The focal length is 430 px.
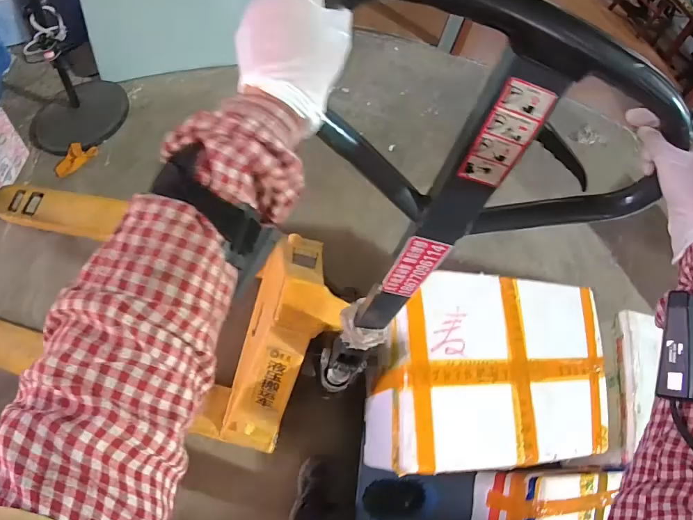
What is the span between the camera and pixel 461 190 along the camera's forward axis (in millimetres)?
400

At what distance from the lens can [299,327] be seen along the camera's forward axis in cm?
92.5

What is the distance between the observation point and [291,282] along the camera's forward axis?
0.94 meters

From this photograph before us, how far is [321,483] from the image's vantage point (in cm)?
109.5

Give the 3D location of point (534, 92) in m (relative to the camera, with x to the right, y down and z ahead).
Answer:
(0.141, -0.127, 0.280)

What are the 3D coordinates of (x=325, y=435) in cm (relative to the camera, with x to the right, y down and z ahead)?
(-5.1, 50.3, 116.4)

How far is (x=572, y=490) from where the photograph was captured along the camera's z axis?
84.5 centimetres

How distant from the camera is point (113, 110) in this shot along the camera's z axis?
154.8 cm

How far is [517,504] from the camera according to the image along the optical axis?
2.931 ft

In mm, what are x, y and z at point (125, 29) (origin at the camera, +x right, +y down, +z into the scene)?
(-895, -1053, 1495)

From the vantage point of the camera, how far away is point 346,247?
4.484 feet

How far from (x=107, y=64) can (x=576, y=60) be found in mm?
1925

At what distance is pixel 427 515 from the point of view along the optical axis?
3.582 feet

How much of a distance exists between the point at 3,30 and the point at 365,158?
8.090 ft
